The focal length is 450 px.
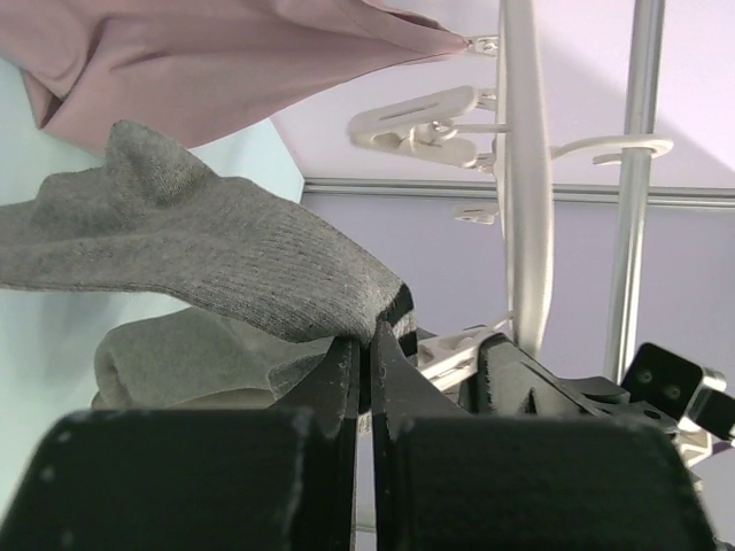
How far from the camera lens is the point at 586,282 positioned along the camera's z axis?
33.10 inches

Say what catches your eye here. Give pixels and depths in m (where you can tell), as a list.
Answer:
- clip (454, 344)
- grey sock (218, 246): 0.146 m

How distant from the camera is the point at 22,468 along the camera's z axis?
1.265 ft

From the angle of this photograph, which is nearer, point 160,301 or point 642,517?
point 642,517

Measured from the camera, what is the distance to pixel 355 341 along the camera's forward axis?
0.124 metres

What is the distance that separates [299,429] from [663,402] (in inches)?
10.63

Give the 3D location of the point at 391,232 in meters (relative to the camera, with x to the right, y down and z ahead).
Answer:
(0.045, -0.083, 0.937)

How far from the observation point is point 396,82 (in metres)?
0.687

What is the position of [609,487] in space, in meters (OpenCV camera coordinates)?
(0.016, 0.015, 0.030)

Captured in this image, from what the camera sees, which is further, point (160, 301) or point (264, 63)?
point (160, 301)

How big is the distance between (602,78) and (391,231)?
46.3cm

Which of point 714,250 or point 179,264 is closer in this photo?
point 179,264

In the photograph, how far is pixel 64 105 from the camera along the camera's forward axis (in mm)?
386

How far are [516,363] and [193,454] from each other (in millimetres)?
164

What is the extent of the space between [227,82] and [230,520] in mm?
458

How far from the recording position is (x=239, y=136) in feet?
2.320

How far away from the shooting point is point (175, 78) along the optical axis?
0.419 m

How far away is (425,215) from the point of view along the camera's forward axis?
3.064ft
